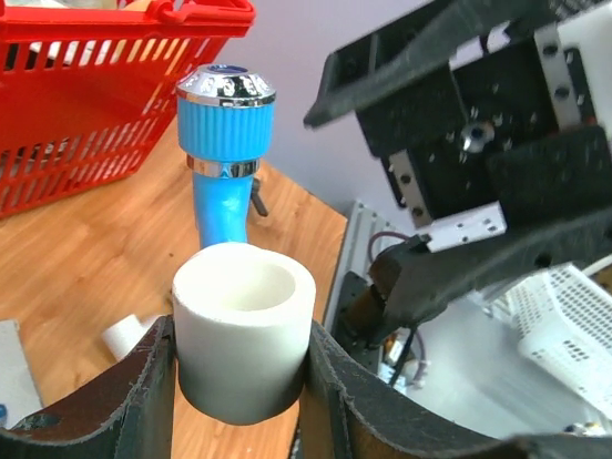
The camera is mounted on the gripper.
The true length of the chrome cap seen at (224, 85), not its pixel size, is 0.035 m.
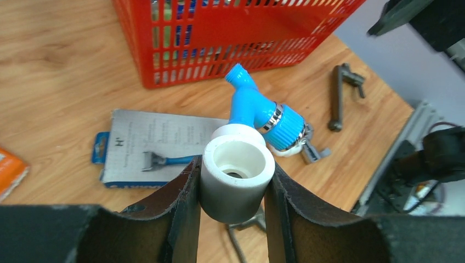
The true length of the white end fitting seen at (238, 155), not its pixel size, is 0.051 m.
